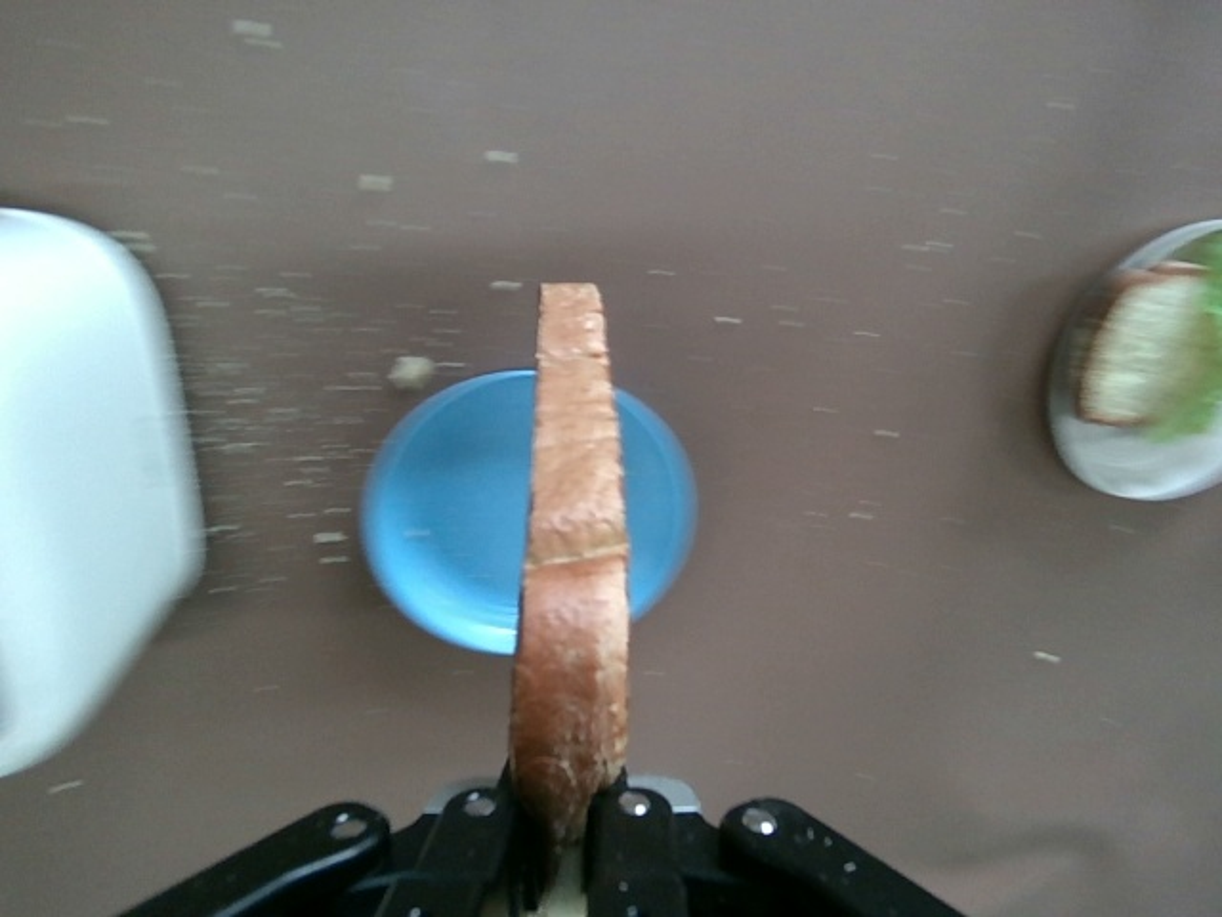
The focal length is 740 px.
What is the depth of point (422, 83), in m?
0.380
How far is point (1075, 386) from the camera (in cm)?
48.1
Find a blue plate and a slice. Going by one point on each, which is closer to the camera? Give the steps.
Blue plate: at (447, 488), depth ≈ 46.4 cm
Slice: at (569, 667), depth ≈ 11.1 cm
Comparison: 11.1 < 46.4
Answer: slice
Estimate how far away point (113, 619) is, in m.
0.348
